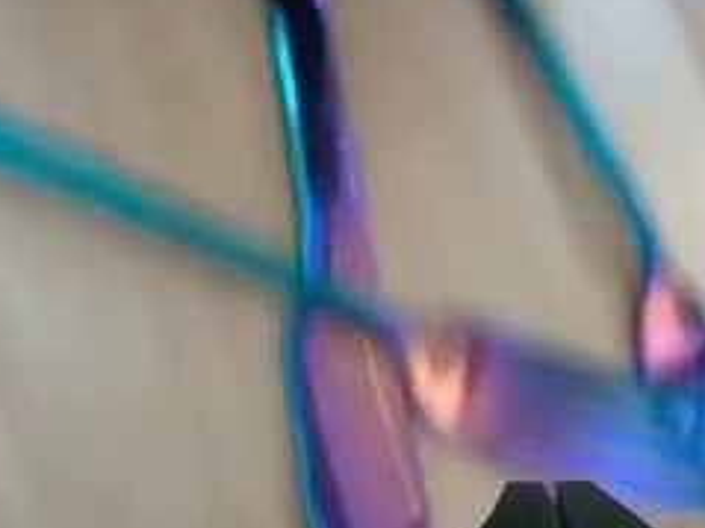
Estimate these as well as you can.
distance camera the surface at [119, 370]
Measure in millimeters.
It's about 150 millimeters away.

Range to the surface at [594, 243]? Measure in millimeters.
Somewhere near 197 millimeters.

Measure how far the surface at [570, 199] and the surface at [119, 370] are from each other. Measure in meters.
Approximately 0.099 meters.

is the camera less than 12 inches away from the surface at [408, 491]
yep

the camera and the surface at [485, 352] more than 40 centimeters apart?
nope

